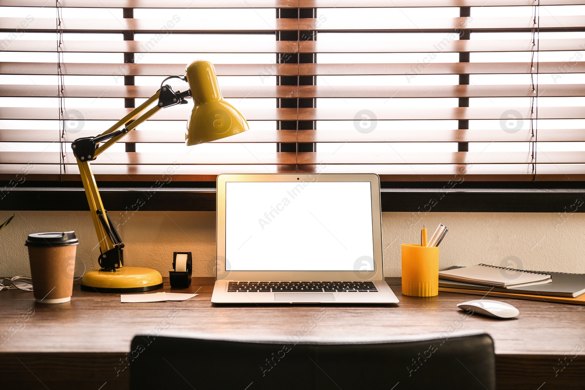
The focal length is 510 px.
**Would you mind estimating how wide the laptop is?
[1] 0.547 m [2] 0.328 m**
[2]

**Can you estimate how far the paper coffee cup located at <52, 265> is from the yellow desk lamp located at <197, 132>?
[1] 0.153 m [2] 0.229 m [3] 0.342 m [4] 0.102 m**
[3]

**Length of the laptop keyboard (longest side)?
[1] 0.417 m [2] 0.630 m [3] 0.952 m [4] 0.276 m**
[4]

